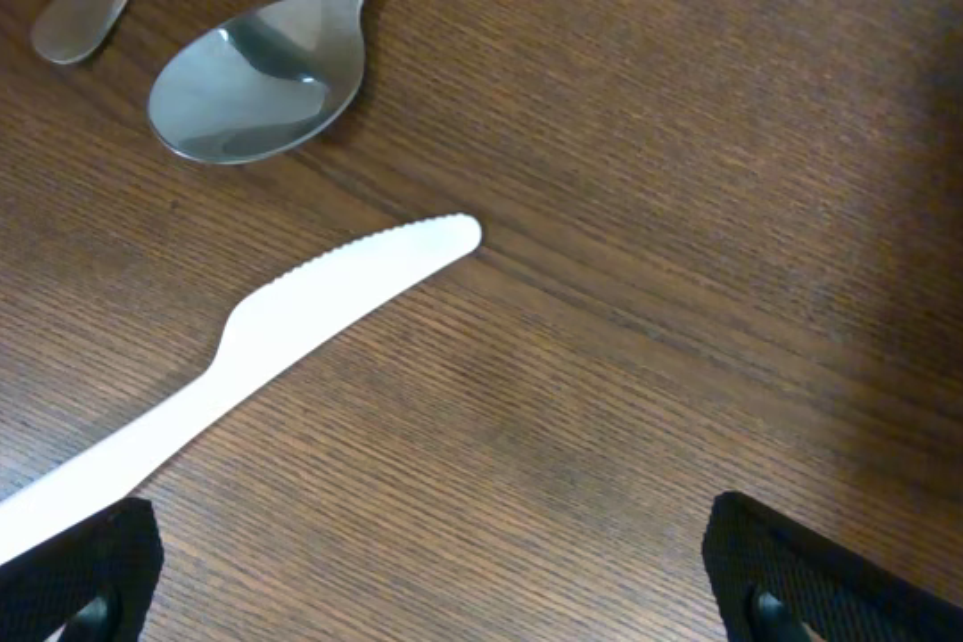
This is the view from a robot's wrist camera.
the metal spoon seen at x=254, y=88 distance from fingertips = 12 cm.
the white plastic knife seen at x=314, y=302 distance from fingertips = 8 cm.
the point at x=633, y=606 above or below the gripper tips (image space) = Below.
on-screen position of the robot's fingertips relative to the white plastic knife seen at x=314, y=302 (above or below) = Below.
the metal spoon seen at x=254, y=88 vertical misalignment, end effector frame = 6 cm up.
